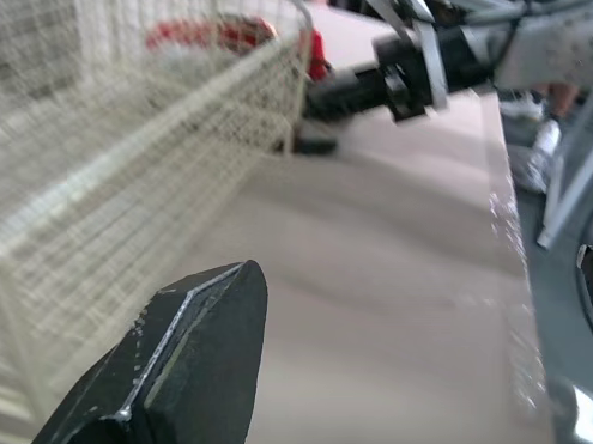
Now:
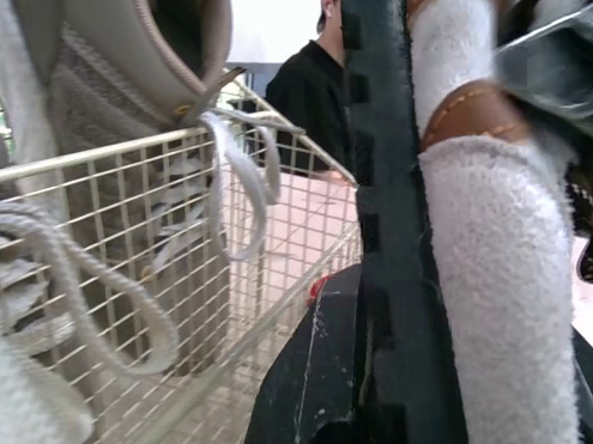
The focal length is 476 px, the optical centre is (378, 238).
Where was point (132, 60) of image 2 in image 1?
out of view
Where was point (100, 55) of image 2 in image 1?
out of view
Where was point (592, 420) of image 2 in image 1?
on the gripper
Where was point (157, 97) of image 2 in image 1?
out of view
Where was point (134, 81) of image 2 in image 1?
out of view
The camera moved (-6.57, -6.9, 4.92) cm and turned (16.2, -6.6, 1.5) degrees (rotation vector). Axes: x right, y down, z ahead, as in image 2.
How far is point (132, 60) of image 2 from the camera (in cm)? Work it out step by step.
In image 1: out of view, so can't triangulate
Depth ≈ 16.1 cm
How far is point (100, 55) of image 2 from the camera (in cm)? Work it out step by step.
In image 1: out of view, so can't triangulate
Depth ≈ 15.5 cm
